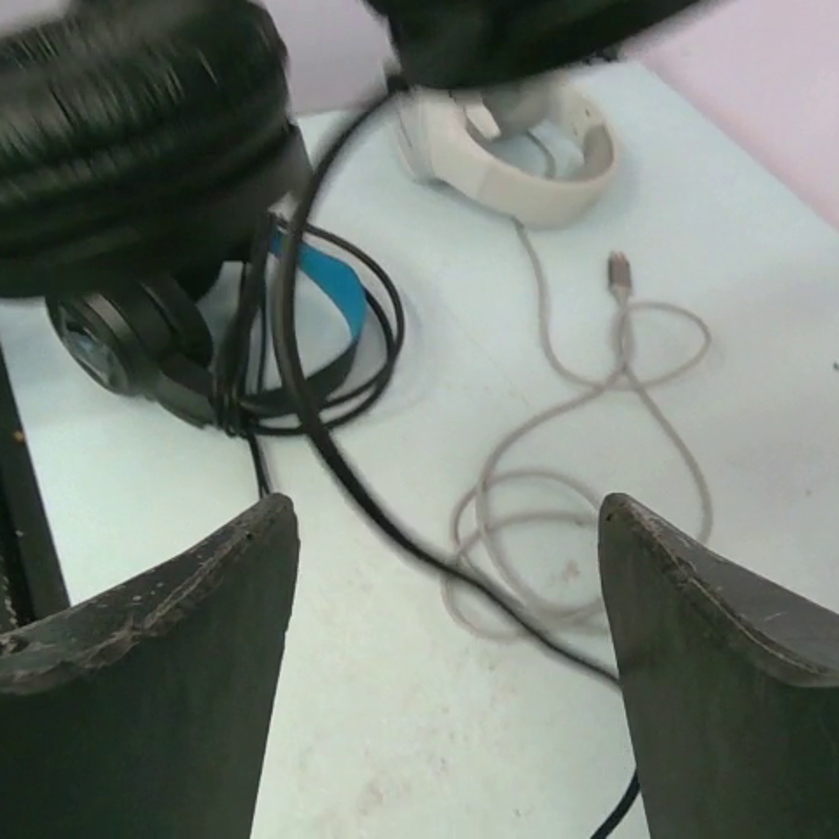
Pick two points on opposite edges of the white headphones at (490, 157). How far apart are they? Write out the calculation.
Real span ≈ 19.2 cm
Edge pixels: (404, 167), (618, 144)
Span in the image = √((618 − 404)² + (167 − 144)²) = 215 px
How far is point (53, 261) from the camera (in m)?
0.117
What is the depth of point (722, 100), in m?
0.782
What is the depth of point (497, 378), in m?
0.542
